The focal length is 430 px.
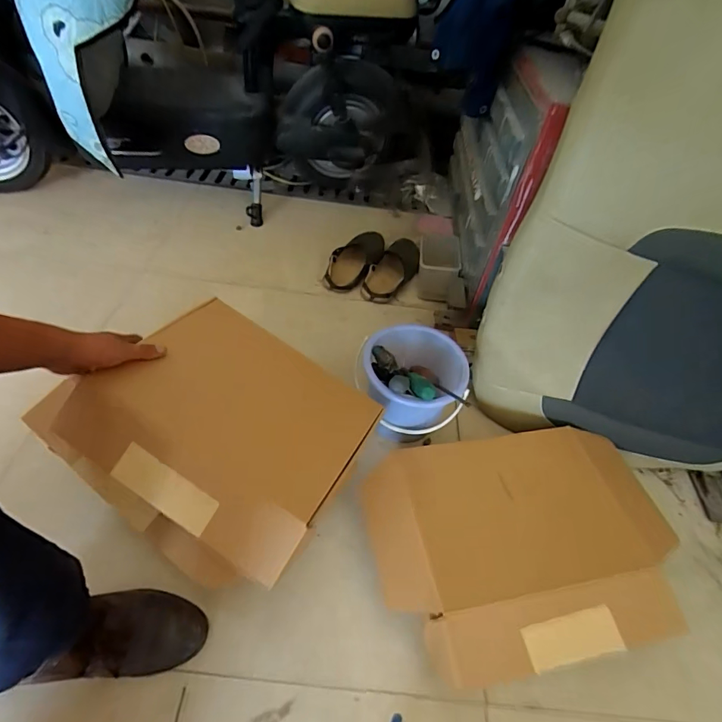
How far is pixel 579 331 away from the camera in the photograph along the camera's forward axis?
29.61 inches

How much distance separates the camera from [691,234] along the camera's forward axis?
1.914 ft

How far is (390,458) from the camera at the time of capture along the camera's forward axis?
77.5 cm

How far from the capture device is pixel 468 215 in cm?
111.8

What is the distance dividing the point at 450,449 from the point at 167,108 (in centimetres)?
117.5

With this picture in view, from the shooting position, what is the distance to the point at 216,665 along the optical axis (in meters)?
0.609

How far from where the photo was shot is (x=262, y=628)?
25.55 inches

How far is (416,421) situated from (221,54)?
4.643 feet

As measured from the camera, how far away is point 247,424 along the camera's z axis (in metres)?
0.667

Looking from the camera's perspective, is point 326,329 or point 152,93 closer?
point 326,329

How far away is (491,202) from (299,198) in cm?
75.1

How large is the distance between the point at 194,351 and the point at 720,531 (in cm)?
100.0

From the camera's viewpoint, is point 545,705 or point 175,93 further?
point 175,93

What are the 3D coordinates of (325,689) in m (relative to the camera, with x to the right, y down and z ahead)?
(-0.049, 0.448, 0.597)

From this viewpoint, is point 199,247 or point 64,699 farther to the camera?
point 199,247

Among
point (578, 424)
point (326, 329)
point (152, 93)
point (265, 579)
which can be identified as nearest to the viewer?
point (265, 579)

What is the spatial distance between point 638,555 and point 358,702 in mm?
462

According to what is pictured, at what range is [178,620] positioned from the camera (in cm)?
59.3

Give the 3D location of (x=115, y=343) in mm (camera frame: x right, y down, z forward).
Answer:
(-327, -23, 575)

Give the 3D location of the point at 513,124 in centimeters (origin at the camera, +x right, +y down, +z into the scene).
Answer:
(31.2, -48.4, 87.3)

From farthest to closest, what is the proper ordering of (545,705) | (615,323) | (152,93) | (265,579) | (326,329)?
(152,93)
(326,329)
(615,323)
(545,705)
(265,579)

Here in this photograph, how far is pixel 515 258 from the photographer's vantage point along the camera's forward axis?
28.41 inches

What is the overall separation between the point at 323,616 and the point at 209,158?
1177mm
